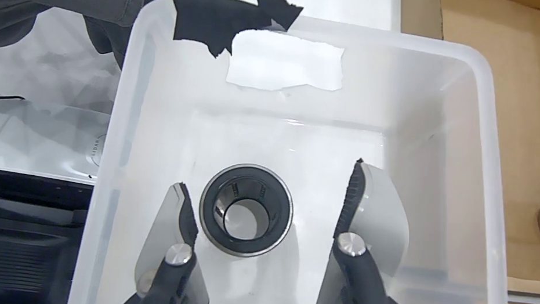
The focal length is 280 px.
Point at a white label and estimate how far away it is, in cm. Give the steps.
Location: (285, 66)
Edges: (230, 58), (341, 65)
Size in pixels = sqrt((341 - 230)^2 + (65 - 58)^2) = 111 px
Actual size: about 7.1 cm
Depth = focal length * actual size / size in pixels = 280 * 7.1 / 111 = 17.9 cm
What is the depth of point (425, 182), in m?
0.188
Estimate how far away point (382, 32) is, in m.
0.150
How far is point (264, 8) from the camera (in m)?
0.143
